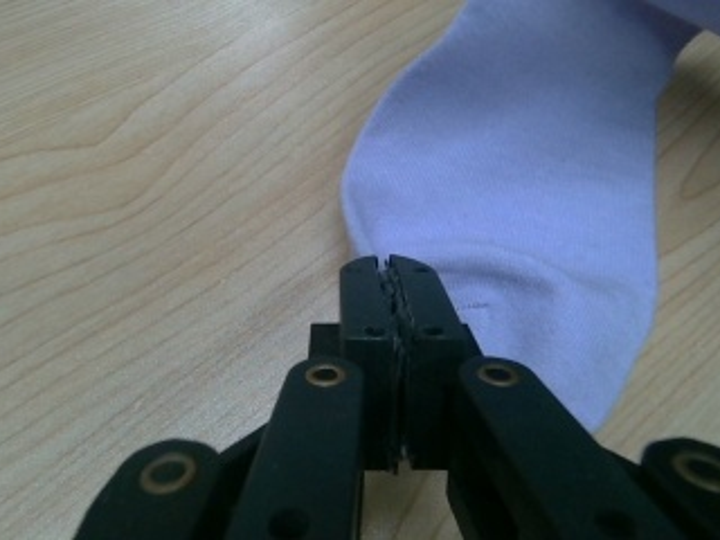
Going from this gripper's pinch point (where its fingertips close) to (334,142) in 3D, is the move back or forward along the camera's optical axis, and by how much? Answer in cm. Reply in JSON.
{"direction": "forward", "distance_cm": 2.8}

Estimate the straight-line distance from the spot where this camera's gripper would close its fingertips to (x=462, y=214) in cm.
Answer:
2.9

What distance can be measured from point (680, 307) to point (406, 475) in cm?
8.1

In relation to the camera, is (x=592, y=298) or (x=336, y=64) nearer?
(x=592, y=298)

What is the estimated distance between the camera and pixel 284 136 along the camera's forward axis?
0.464ft

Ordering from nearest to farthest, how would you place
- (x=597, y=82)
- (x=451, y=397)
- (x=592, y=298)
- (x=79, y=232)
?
(x=451, y=397), (x=592, y=298), (x=79, y=232), (x=597, y=82)

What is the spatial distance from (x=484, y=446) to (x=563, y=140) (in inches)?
3.87

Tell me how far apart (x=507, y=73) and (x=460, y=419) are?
0.112 meters

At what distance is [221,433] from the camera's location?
101 millimetres

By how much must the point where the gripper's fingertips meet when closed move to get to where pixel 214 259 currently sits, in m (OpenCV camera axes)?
(-0.040, -0.010, 0.007)

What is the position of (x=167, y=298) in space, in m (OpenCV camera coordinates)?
(-0.046, 0.007, 0.115)

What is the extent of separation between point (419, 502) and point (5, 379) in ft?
0.305

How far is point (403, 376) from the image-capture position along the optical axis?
0.257ft

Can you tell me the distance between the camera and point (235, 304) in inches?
4.54

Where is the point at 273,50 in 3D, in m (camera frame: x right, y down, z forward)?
(-0.029, -0.072, 0.158)

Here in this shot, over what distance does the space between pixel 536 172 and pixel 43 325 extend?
0.409ft

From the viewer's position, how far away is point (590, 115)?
0.463 feet

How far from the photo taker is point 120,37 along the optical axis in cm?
15.7

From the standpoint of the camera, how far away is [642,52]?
0.158 meters

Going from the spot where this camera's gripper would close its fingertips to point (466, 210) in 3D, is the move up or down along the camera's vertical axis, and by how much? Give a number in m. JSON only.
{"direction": "up", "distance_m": 0.021}

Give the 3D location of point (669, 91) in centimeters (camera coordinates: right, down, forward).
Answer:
(9.9, -5.7, 16.1)

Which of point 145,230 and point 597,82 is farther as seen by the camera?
point 597,82

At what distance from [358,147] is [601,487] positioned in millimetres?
94

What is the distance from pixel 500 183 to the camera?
0.121m

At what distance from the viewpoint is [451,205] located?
115mm

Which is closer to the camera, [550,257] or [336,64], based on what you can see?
[550,257]

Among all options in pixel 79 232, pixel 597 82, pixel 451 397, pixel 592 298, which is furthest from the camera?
pixel 597 82
